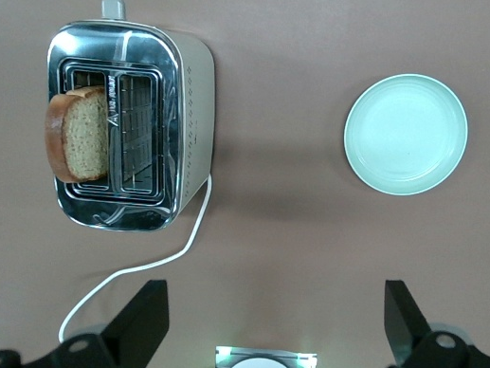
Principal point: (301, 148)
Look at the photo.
> Find the displacement vector from the gripper fingertips to the silver toaster, in centimeters, with components along the camera axes, x right, y up, z backward.
(-15.1, 14.7, -24.5)
> Camera-frame coordinates of the slice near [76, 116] (x right, y up, z backward), in centimeters?
(-24.4, 3.5, -39.5)
